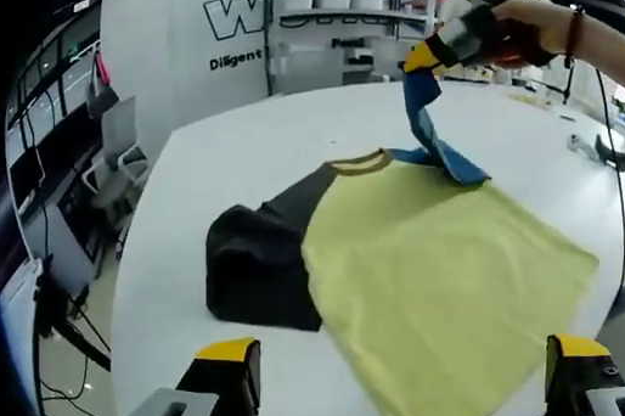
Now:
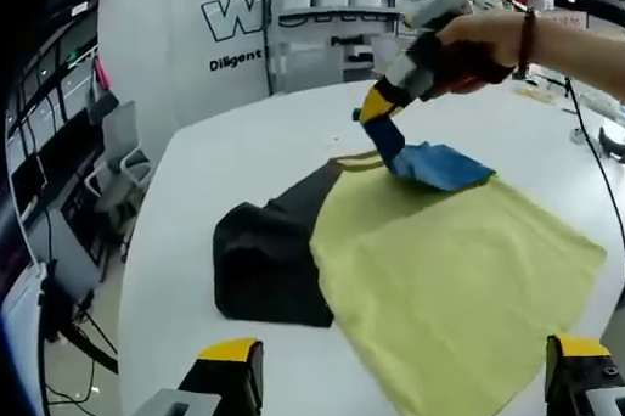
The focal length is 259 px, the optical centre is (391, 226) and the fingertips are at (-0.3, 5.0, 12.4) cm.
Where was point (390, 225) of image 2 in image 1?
[382, 231]
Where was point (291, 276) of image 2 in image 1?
[281, 280]
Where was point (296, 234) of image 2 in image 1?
[288, 237]
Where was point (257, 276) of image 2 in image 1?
[248, 279]
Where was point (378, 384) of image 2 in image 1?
[365, 390]
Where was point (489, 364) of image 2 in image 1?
[476, 371]
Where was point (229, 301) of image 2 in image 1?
[220, 302]
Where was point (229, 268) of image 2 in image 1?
[221, 270]
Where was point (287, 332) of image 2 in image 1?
[277, 335]
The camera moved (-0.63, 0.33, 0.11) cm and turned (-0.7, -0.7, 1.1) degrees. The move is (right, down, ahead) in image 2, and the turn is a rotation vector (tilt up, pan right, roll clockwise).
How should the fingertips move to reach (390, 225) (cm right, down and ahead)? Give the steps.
Match in image 1: (382, 231)
Lens distortion: small
Without the rotation = (382, 231) rotated by (0.7, 0.7, -1.1) degrees = (385, 228)
Disparity in x = 385 − 390 = -5 px, too small to triangulate
Depth ≈ 33.4 cm
Right of the camera = (x − centre x) × depth / focal length = (390 − 391) × 33.4 / 259 = -0.1 cm
Down from the camera = (y − centre y) × depth / focal length = (225 − 226) × 33.4 / 259 = -0.1 cm
From the fingertips = (right, down, depth) − fingertips = (-0.1, -0.1, 33.4) − (-0.3, 5.0, 12.4) = (0.2, -5.1, 21.0) cm
Between the fingers? no
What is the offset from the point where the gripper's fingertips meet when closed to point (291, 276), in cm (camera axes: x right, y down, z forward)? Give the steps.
Match in image 1: (281, 280)
Lens distortion: small
Without the rotation = (281, 280) rotated by (0.7, 0.7, -1.1) degrees = (286, 278)
Disparity in x = 286 − 291 = -5 px, too small to triangulate
Depth ≈ 26.4 cm
Right of the camera ≈ -11.0 cm
Down from the camera ≈ 5.5 cm
From the fingertips = (right, down, depth) − fingertips = (-11.0, 5.5, 26.4) − (-0.3, 5.0, 12.4) = (-10.7, 0.5, 14.0) cm
Between the fingers? no
